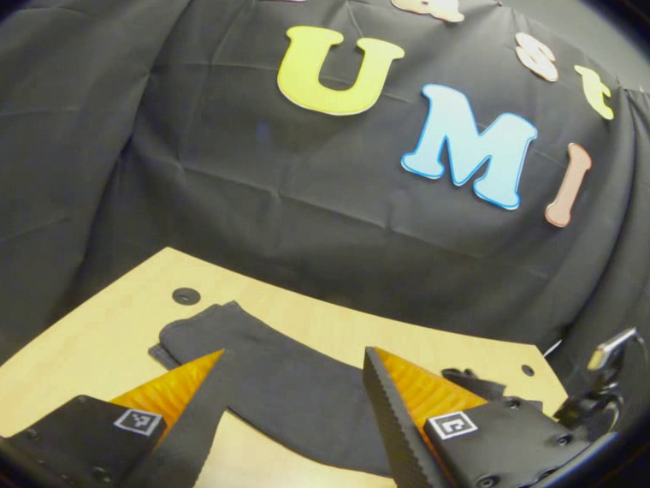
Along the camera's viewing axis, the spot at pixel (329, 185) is 81.0 centimetres out.
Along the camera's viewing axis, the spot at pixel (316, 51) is 66.1 centimetres out.
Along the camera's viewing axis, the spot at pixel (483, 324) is 89.5 centimetres out.
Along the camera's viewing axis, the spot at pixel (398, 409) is 8.3 centimetres out.
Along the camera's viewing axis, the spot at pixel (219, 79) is 74.0 centimetres out.
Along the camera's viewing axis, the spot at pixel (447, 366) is 58.4 centimetres out.
